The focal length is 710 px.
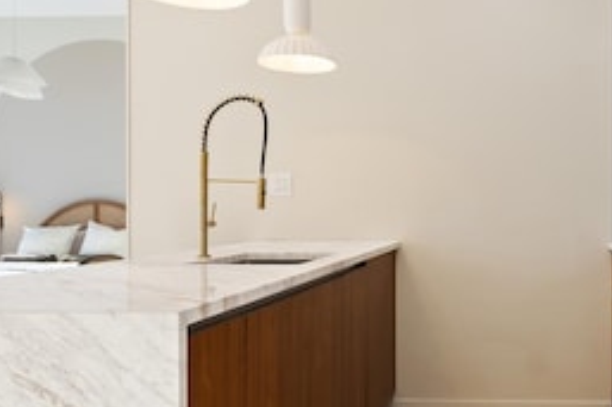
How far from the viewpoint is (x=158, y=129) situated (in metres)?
3.79

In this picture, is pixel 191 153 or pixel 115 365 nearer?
pixel 115 365

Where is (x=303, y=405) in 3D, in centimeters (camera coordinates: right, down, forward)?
(1, 53, 193)

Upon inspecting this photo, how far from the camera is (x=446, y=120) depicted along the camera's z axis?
3.41 m

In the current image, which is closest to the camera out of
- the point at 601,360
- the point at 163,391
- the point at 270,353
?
the point at 163,391

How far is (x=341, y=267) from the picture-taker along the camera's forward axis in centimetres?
241

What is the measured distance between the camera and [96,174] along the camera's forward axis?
6830mm

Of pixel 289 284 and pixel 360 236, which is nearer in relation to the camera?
pixel 289 284

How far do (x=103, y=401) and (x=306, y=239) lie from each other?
7.79 feet

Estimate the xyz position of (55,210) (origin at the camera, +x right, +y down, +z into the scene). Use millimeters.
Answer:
(-2044, 55, 6814)

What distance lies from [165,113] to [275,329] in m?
2.28

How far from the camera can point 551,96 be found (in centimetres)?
327

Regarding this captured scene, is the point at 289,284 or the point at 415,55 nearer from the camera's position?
the point at 289,284

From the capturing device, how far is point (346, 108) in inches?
139

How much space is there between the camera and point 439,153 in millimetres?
3420

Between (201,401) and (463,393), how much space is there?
7.71 feet

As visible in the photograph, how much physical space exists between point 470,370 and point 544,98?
1383mm

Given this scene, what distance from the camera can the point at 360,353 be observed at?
2705mm

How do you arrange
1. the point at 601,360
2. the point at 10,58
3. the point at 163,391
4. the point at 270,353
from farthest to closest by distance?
the point at 10,58 > the point at 601,360 > the point at 270,353 > the point at 163,391

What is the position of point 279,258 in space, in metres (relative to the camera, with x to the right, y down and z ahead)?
(-0.07, 0.19, 2.63)

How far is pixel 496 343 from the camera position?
3341 mm

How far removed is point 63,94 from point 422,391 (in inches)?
188

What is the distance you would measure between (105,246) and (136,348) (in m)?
5.18
